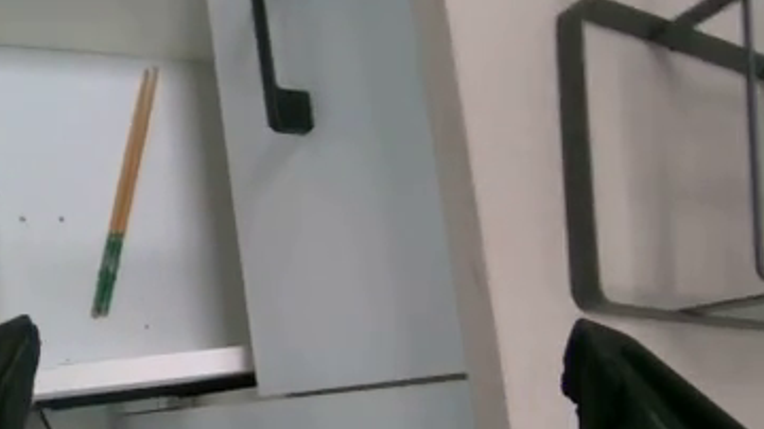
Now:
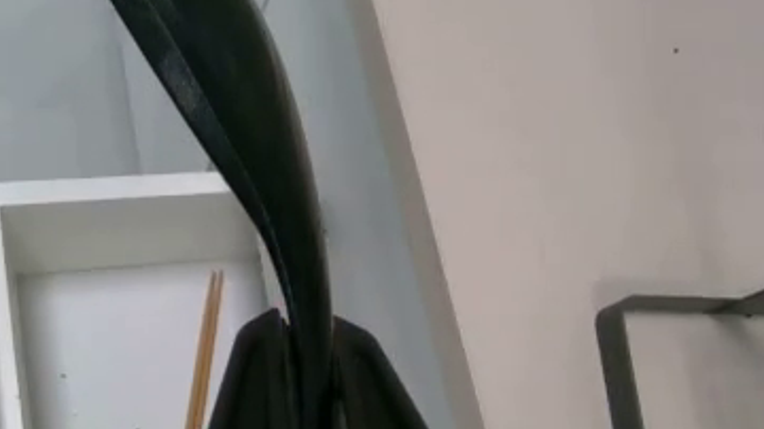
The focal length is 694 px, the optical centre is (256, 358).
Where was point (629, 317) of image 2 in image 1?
[585, 25]
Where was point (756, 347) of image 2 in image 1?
[674, 74]
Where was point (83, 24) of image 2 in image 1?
out of view
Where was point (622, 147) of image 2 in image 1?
out of view
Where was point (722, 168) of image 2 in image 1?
out of view
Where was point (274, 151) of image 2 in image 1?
moved
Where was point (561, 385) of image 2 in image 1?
[523, 71]
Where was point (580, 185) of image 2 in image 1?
out of view
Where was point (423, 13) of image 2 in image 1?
out of view
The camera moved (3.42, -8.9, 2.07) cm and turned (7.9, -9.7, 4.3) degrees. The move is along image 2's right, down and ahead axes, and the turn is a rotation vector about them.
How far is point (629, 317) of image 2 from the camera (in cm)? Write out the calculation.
Match in image 1: (585, 25)
Lens distortion: small
With the camera's turn undone = (585, 25) rotated by (-7.9, 9.7, -4.3) degrees = (693, 82)
Shift in y = 82 - 317 = -235 px
Pixels from centre = 82 - 358 = -276 px
Depth = (focal length · move down - pixels from centre · move ahead) / shift = (694 · (-8.9) - (-276) · 2.07) / (-235) = (-6176.6 - (-571.32)) / (-235) = -5605.28 / (-235) = 23.9 cm
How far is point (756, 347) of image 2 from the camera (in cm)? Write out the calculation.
Match in image 1: (674, 74)
Lens distortion: small
With the camera's turn undone = (674, 74) rotated by (-7.9, 9.7, -4.3) degrees = (804, 117)
Shift in y = 117 - 347 = -230 px
Pixels from centre = 117 - 358 = -241 px
Depth = (focal length · move down - pixels from centre · move ahead) / shift = (694 · (-8.9) - (-241) · 2.07) / (-230) = (-6176.6 - (-498.87)) / (-230) = -5677.73 / (-230) = 24.7 cm
